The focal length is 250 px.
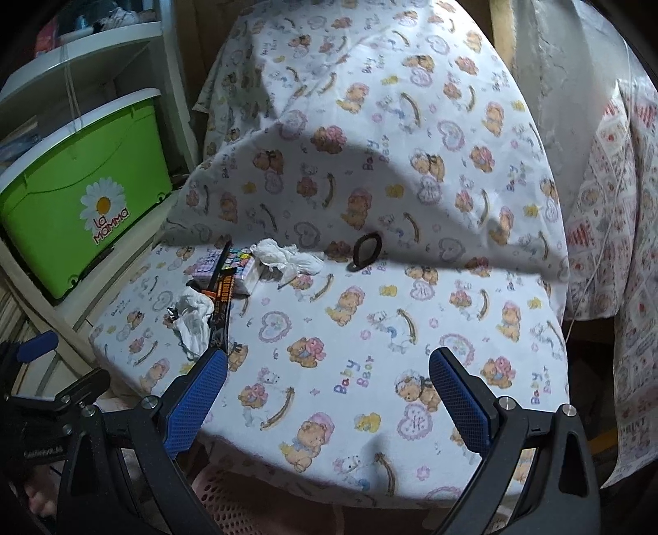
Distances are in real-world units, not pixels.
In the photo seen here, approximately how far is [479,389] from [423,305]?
16.4 cm

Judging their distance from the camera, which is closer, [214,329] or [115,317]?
[214,329]

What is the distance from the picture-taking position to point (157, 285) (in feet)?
0.97

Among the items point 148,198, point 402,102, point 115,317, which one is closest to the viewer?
point 402,102

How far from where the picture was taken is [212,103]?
36.6 centimetres

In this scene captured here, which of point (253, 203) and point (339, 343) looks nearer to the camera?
point (339, 343)

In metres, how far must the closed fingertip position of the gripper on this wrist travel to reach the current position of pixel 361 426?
0.08

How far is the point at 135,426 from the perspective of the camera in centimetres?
4.8

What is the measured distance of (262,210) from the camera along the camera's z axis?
0.29 metres

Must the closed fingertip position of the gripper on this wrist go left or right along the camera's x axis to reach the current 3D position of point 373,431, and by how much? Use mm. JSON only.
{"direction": "right", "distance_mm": 30}

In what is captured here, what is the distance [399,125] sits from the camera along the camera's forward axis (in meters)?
0.20

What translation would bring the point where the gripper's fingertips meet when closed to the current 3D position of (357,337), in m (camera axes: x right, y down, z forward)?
(0.024, 0.015, 0.084)

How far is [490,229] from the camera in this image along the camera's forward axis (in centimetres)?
22.6

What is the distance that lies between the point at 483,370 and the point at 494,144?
0.765 ft

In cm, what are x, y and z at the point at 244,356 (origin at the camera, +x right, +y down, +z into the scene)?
(-7.5, 7.1, 21.0)

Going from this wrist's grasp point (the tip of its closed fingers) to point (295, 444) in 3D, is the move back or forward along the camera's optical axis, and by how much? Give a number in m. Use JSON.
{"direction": "forward", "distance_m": 0.021}

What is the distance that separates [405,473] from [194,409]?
5.52 inches

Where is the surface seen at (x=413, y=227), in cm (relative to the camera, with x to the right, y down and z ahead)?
(8.7, -5.2, 24.9)

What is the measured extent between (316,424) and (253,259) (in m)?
0.18

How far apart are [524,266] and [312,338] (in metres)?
0.25

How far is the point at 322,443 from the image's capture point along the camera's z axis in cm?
15.0

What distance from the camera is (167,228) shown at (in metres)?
0.33

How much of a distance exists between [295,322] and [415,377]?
119 mm

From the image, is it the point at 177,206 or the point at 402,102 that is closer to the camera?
the point at 402,102

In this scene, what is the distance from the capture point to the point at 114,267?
342mm

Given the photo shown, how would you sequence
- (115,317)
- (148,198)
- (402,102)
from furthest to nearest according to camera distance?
(148,198) → (115,317) → (402,102)

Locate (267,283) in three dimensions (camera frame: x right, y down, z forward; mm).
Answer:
(-69, 7, 276)
